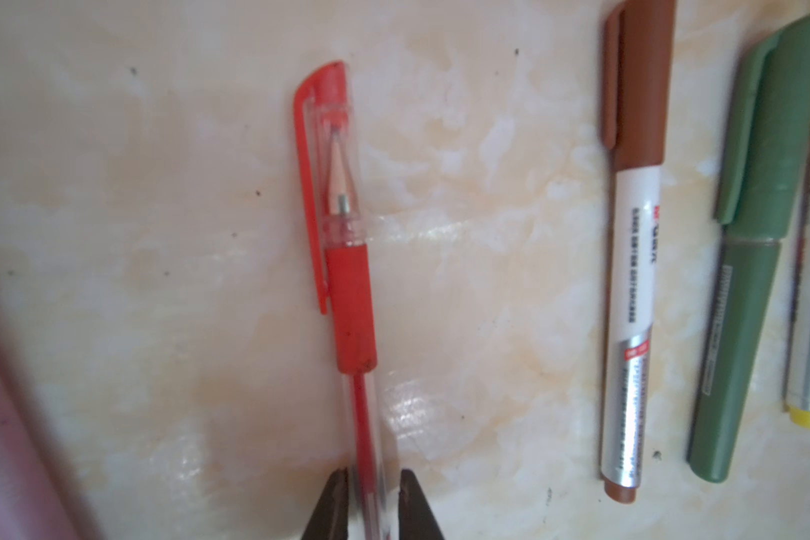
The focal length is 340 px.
Question: Is the dark green pen rightward of where the gripper currently is?
Answer: Yep

Question: Estimate the sideways and vertical offset of the stubby brown plastic cap at [638, 32] from the gripper's line of sight.
Answer: Right 6.8 centimeters, up 10.5 centimeters

Question: how far in front of the tool tip is the dark green pen, along the approach
Answer: 2.9 centimeters

Question: From the camera's perspective on the wrist, up or down to point at the dark green pen?
Answer: Up

Question: Still short of the stubby brown plastic cap at [638, 32] after the jaws advance 2.5 centimeters straight ahead?
Answer: Yep

